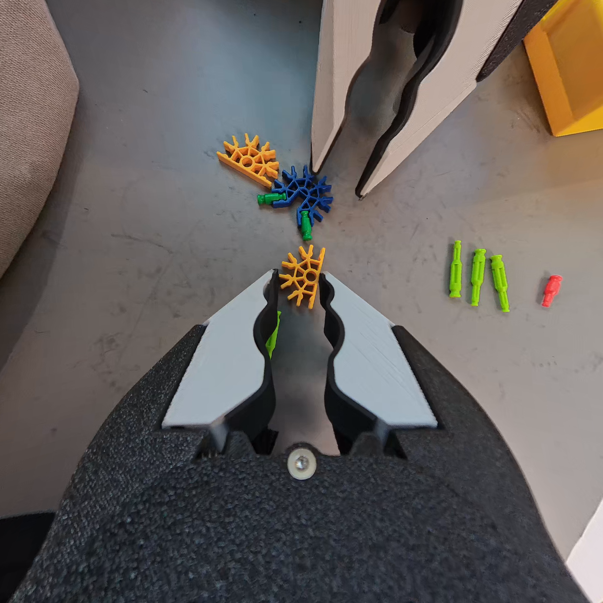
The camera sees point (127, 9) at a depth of 162 mm.
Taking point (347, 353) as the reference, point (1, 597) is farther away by 28 mm.
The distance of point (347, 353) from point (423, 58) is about 155 mm.
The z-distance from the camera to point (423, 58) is 128 mm.
